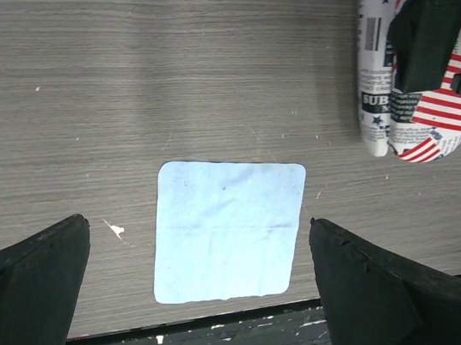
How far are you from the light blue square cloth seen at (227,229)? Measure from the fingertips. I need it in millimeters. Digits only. 197
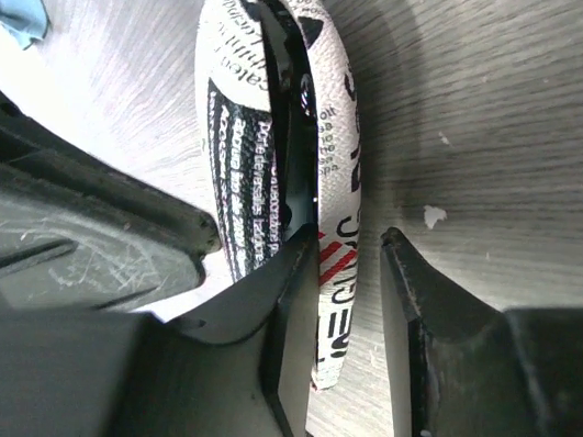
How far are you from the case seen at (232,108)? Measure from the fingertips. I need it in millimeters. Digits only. 61
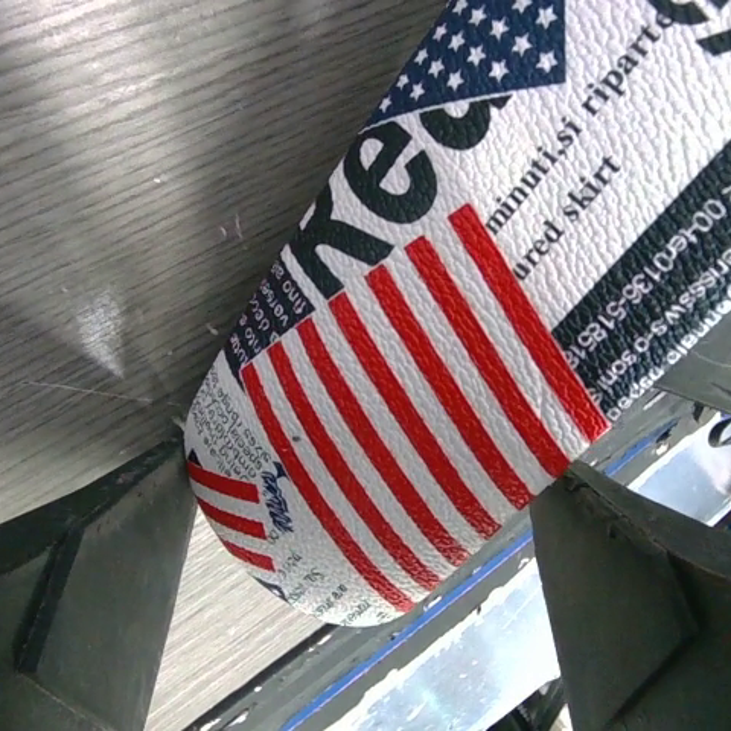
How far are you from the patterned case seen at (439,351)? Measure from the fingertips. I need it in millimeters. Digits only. 64
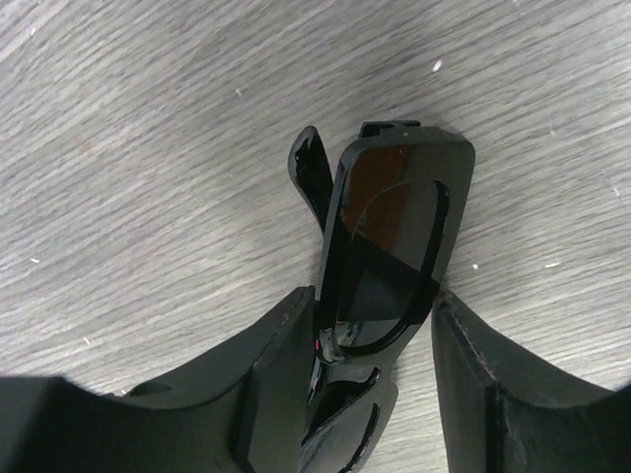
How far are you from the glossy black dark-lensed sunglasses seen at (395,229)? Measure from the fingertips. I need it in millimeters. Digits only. 37
